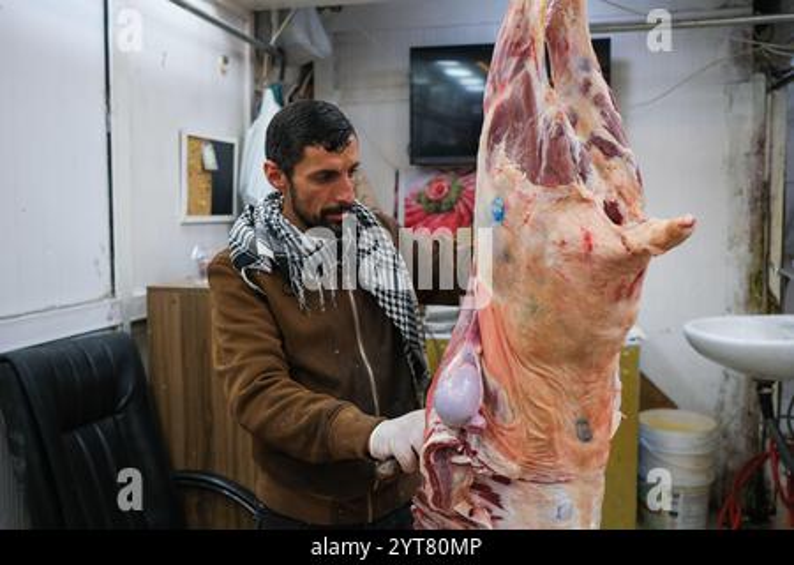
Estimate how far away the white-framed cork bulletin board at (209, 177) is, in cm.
260.7
